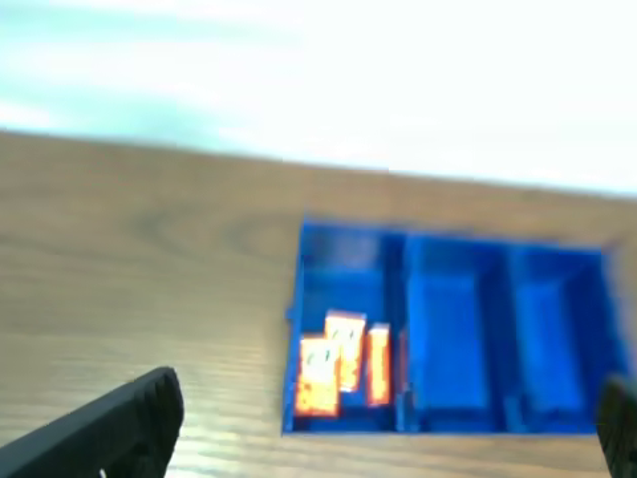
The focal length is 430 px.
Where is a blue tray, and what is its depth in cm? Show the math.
Location: (496, 306)
Edges: (455, 433), (466, 237)
Size in the image = sqrt((466 - 455)**2 + (433 - 237)**2) = 196 px
True size ~ 17.8 cm
Distance = focal length * true size / size in the image = 430 * 17.8 / 196 = 39.1 cm
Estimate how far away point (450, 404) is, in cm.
41.3
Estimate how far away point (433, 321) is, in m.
0.45
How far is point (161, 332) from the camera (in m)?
0.39
